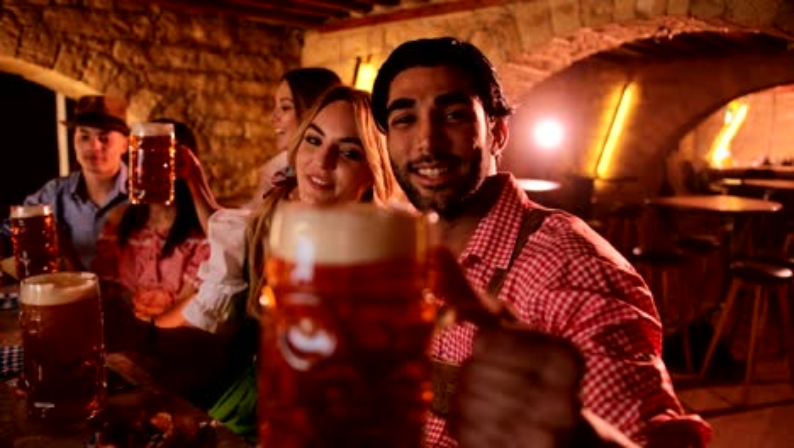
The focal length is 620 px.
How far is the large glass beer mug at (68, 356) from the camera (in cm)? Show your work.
Edges: (59, 272), (66, 422)
True span ≈ 30.7 cm
Span in pixels = √((66 − 59)² + (422 − 272)²) = 150 px
Distance = focal length × true span / span in pixels = 620 × 30.7 / 150 = 126.9 cm
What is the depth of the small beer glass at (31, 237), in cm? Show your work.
Edges: (30, 205), (39, 274)
True span ≈ 24.3 cm
Span in pixels = √((39 − 30)² + (274 − 205)²) = 70 px
Distance = focal length × true span / span in pixels = 620 × 24.3 / 70 = 215.2 cm
